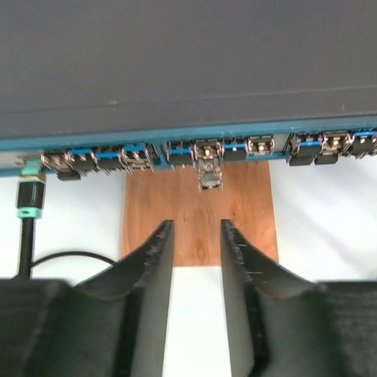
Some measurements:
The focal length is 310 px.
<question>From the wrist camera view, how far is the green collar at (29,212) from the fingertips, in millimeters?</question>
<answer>Approx. 95 millimeters.</answer>
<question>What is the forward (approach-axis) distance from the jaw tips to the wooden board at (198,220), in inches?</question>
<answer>Approx. 6.6 inches.</answer>
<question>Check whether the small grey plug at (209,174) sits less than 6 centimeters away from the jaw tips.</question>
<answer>Yep.</answer>
